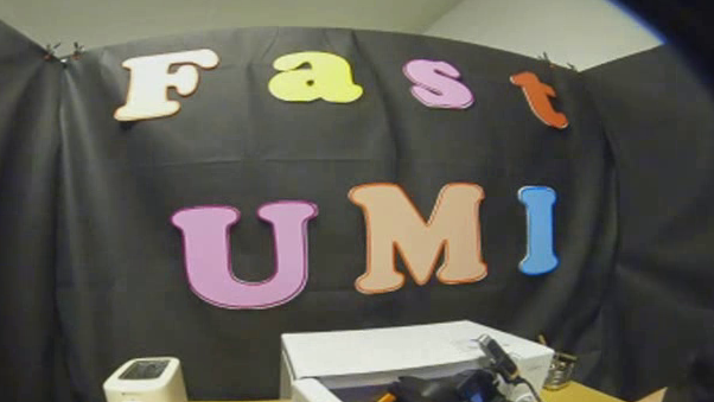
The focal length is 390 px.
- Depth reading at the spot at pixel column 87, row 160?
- It's about 73.3 cm away.
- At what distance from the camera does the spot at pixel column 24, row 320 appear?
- Roughly 51.8 cm.
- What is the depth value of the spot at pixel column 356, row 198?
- It's roughly 85.2 cm from the lens.
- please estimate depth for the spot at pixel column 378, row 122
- Roughly 89.4 cm from the viewpoint.
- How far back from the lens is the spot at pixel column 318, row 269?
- 80.8 cm.
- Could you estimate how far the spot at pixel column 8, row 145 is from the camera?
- The camera is 55.9 cm from the spot at pixel column 8, row 145.
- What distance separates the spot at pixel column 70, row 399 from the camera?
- Approximately 58.2 cm.
